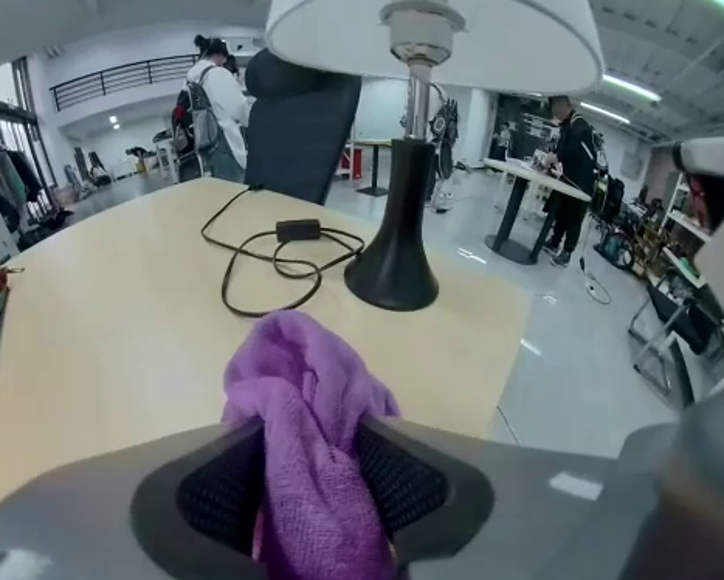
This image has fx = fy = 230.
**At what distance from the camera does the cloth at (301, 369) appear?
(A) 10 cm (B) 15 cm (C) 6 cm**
A

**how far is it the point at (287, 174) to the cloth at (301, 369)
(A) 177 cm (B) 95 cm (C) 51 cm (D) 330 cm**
C

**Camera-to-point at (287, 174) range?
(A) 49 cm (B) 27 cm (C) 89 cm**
A

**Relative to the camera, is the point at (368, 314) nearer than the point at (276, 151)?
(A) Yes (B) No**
A

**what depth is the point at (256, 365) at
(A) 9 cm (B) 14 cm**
A

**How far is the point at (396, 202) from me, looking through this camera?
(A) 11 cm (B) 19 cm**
B

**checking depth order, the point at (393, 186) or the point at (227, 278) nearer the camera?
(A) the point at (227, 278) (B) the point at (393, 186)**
B

